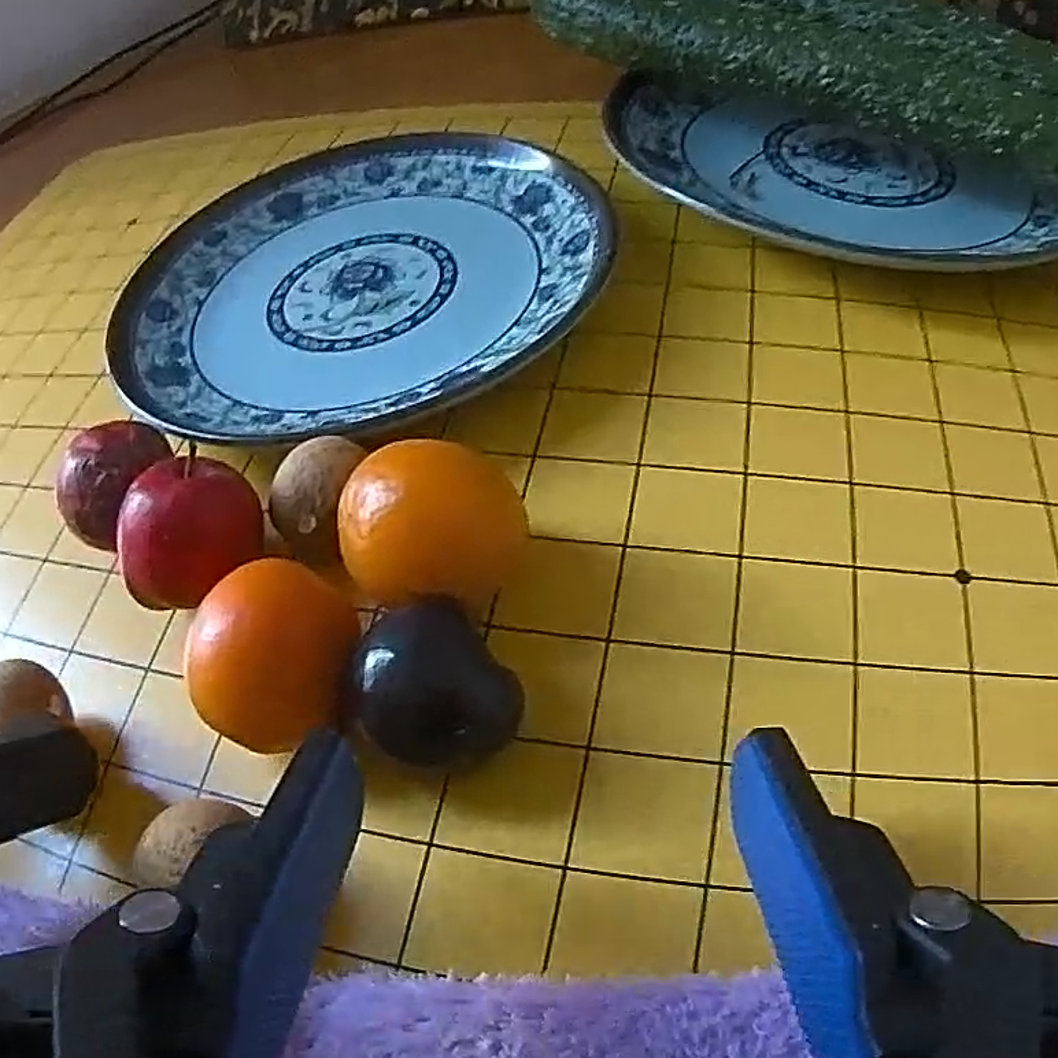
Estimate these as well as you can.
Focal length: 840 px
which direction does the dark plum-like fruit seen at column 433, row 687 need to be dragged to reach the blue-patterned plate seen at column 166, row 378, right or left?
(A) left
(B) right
A
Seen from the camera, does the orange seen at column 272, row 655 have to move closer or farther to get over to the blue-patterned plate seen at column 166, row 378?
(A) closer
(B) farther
B
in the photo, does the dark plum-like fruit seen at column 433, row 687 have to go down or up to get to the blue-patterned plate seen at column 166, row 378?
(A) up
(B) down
A
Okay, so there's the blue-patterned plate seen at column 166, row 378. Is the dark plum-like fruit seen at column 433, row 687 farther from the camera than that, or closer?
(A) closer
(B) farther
A
